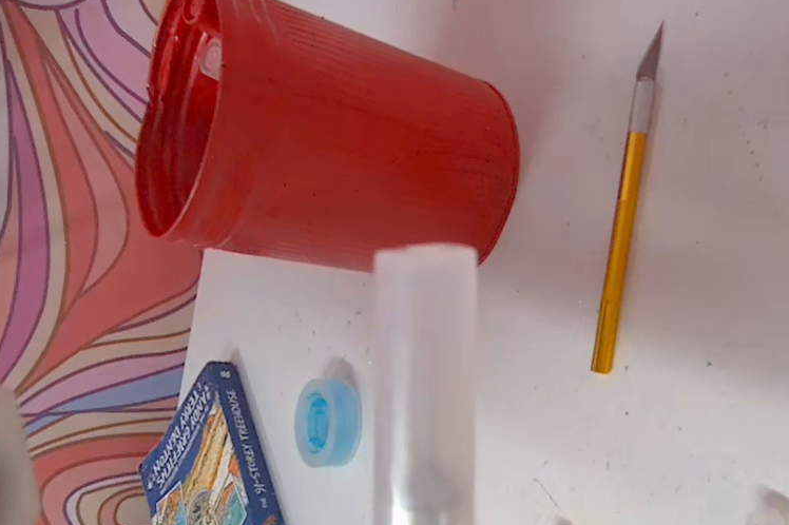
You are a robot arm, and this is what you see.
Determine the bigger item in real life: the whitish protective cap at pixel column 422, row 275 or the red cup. the red cup
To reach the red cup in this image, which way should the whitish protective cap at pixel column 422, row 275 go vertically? up
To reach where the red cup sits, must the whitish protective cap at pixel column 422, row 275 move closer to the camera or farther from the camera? farther
